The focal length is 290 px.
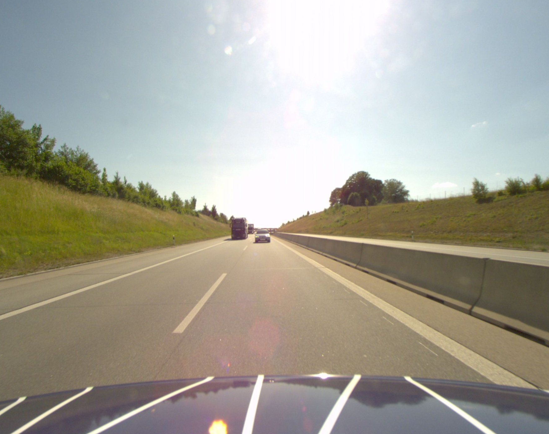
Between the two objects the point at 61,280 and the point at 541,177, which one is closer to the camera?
the point at 61,280

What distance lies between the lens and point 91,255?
55.7ft

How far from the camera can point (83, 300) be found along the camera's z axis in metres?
6.98

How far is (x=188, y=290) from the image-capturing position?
7813 mm

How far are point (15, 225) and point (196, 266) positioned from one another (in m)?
11.6

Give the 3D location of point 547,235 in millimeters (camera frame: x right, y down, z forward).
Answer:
(19509, 1433, 21514)

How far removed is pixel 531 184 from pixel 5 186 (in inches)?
1993

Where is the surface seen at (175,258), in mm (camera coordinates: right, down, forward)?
(-6225, 2604, 17351)

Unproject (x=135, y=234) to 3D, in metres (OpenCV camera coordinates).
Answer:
(-14.04, 1.79, 27.81)

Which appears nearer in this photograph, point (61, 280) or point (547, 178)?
point (61, 280)

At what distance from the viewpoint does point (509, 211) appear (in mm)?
29823

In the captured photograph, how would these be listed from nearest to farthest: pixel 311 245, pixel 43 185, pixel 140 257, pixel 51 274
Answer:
pixel 51 274 < pixel 140 257 < pixel 311 245 < pixel 43 185

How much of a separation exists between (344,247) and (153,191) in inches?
2206

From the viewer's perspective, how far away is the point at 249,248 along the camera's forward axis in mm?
25034

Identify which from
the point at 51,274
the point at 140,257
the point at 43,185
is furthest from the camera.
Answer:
the point at 43,185

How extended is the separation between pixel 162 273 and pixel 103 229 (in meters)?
16.1

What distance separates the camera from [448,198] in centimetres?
5154

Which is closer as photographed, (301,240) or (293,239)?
(301,240)

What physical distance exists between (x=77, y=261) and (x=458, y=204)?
4573 centimetres

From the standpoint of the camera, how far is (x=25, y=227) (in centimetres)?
1596

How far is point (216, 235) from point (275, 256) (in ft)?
169

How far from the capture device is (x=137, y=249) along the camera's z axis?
23.3 metres

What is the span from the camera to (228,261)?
1494 centimetres
